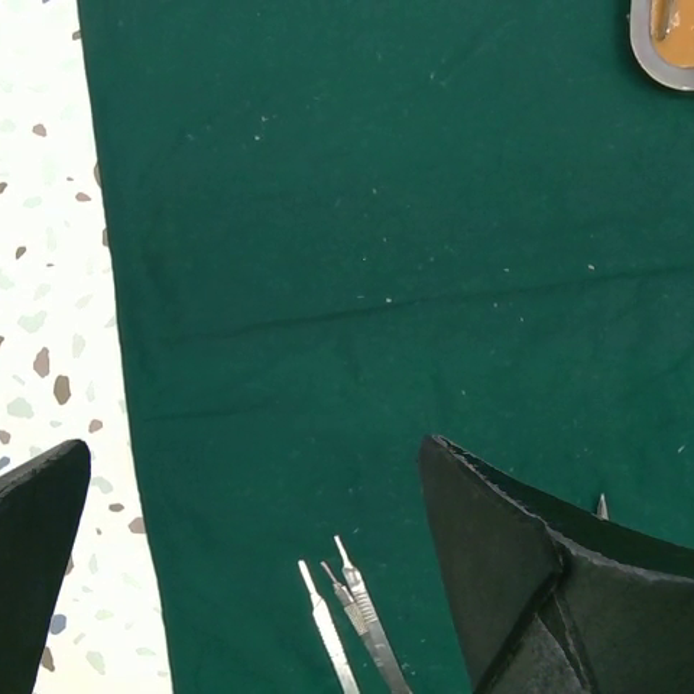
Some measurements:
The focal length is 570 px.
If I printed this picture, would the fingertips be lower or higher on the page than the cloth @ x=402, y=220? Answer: lower
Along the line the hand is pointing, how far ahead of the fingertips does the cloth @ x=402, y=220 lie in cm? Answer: ~22.5 cm
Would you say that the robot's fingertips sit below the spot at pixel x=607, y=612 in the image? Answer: no
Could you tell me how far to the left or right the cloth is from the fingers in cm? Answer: 8.5 cm to the right
